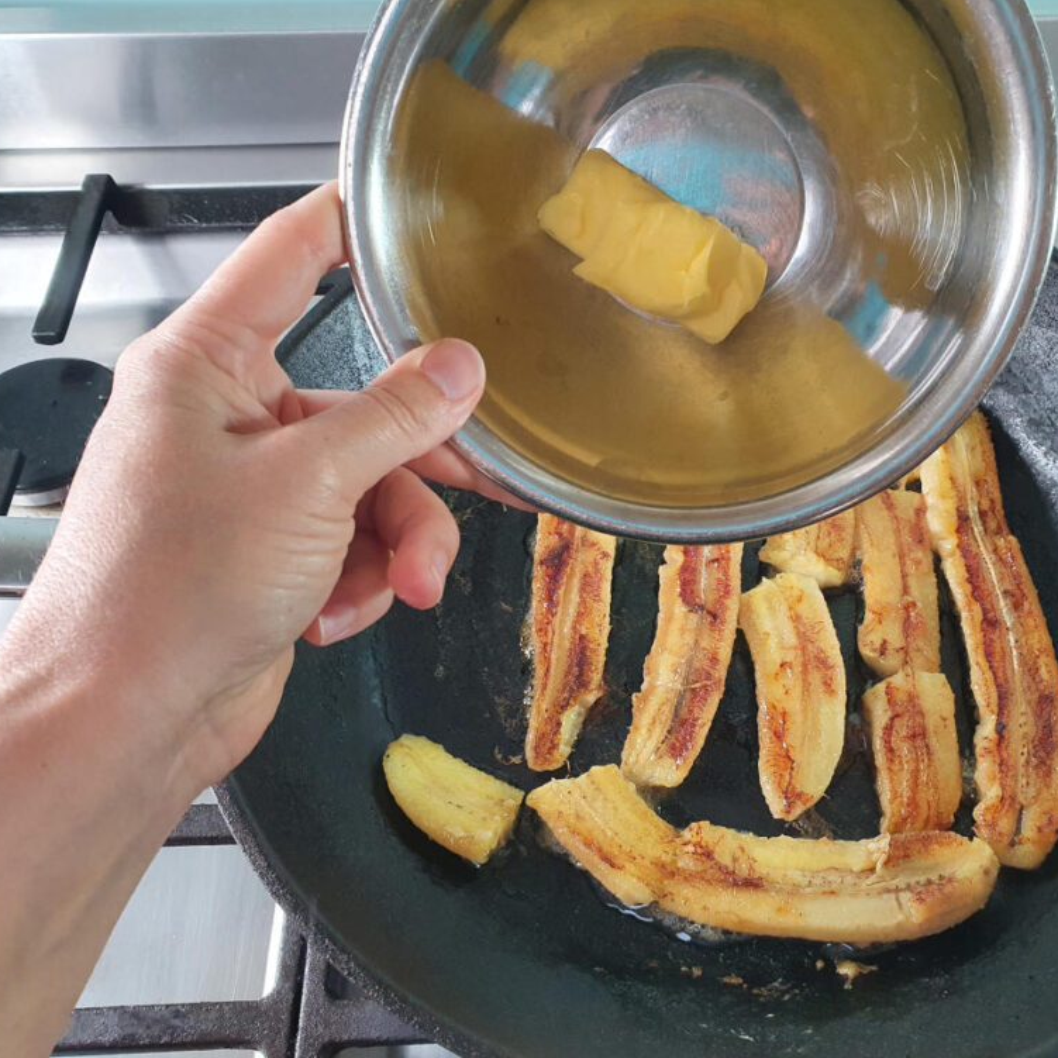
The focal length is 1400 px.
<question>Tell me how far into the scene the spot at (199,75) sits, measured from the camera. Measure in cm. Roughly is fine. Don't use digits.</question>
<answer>fifty-seven centimetres</answer>
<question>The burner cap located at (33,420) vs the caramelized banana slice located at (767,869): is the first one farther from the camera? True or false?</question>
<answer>true</answer>
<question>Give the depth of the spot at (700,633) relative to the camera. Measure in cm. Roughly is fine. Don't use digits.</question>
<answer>forty-eight centimetres</answer>
